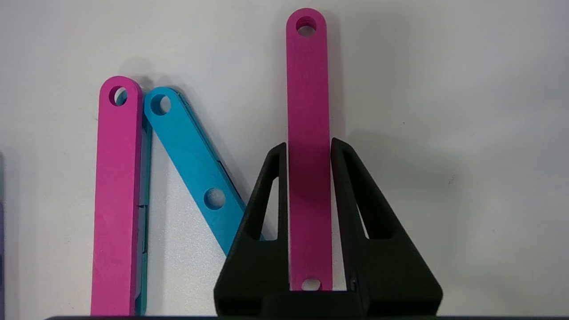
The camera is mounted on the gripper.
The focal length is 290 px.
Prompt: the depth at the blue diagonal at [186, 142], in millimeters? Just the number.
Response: 134

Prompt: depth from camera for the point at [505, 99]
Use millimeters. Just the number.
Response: 124

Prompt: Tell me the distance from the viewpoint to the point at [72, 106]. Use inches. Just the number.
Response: 5.9

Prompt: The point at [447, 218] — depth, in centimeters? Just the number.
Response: 12.7

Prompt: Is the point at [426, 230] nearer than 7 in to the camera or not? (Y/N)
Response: Y.

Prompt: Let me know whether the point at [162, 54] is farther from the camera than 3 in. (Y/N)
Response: Y.

